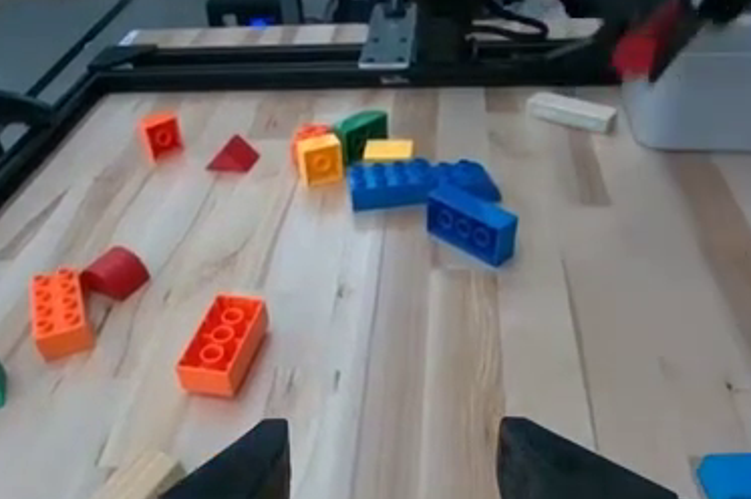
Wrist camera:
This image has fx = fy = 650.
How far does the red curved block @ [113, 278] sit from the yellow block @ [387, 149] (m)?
0.239 metres

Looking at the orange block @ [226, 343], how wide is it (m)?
0.036 metres

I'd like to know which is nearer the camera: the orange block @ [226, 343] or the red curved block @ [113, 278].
the orange block

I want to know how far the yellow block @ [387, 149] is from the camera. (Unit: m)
0.526 metres

